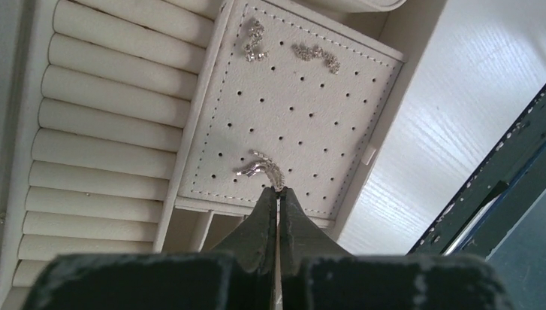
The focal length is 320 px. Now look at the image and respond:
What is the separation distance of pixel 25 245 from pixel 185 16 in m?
0.131

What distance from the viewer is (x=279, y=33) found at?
0.150 metres

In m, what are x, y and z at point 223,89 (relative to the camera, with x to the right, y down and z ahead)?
(-0.023, -0.031, 0.153)

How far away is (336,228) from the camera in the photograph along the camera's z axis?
19.8 cm

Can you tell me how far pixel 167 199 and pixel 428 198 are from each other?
277mm

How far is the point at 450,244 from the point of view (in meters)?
0.372

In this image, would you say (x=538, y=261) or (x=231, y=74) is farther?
(x=538, y=261)

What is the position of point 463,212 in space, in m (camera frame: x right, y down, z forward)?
(0.216, 0.065, 0.358)

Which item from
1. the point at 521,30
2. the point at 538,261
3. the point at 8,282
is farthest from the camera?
the point at 538,261

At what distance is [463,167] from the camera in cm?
33.4

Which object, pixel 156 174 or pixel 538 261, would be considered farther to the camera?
pixel 538 261

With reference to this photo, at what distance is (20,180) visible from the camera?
5.56 inches

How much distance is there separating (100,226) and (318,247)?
131mm

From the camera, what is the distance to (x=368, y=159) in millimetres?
182

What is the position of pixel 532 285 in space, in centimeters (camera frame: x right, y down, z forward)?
(39.2, 19.7, 47.1)

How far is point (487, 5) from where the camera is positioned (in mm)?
269

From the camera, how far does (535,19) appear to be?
0.291 meters

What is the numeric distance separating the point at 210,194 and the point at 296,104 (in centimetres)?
6.5

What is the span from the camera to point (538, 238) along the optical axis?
42.7 centimetres

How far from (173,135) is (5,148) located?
0.212 feet

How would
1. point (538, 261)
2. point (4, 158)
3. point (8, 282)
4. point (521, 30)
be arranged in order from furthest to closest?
point (538, 261) → point (521, 30) → point (8, 282) → point (4, 158)

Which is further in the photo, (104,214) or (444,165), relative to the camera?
(444,165)

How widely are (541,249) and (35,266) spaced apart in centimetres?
57.4
